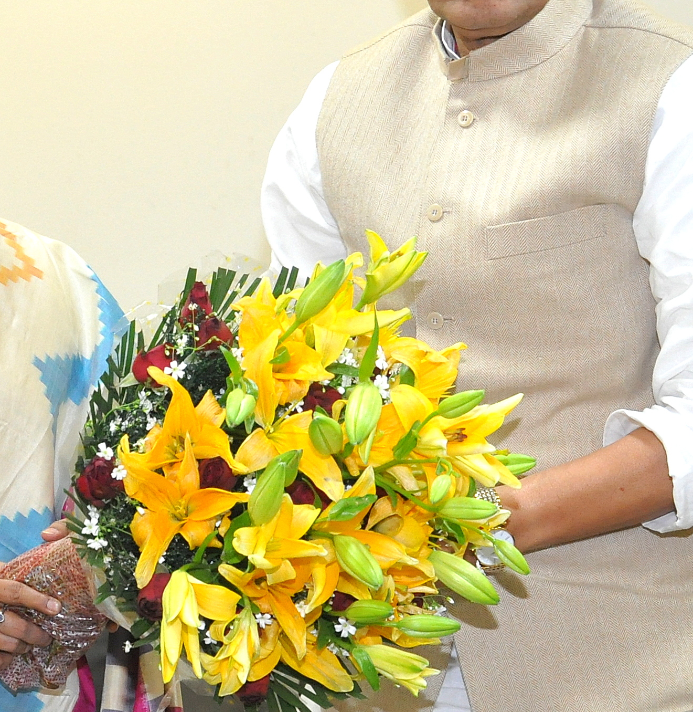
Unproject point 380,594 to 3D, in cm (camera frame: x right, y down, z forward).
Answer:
(3, 19, 107)

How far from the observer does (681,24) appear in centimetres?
146

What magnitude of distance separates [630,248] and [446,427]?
41 cm

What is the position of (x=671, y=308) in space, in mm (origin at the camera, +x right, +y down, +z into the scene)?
(304, -44, 1303)

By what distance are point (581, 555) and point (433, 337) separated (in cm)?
27

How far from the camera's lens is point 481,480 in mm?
1082

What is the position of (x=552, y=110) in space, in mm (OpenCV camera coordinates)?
(213, -255, 1433)

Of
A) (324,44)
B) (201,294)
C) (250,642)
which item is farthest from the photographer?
(324,44)

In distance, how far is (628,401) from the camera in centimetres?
142

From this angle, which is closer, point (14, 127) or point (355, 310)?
point (355, 310)

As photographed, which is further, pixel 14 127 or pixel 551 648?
pixel 14 127

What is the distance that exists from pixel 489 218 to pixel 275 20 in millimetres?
1456

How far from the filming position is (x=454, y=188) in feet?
4.71

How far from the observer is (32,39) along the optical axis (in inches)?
110

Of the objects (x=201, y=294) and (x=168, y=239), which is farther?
(x=168, y=239)

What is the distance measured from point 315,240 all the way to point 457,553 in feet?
1.90

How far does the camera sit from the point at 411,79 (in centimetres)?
158

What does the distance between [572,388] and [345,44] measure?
4.96 ft

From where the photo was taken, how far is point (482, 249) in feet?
4.60

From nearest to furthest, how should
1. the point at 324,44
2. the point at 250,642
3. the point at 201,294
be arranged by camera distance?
the point at 250,642 < the point at 201,294 < the point at 324,44

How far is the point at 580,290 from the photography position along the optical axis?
4.56ft

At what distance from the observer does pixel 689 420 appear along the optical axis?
4.17ft

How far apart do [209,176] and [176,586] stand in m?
1.87
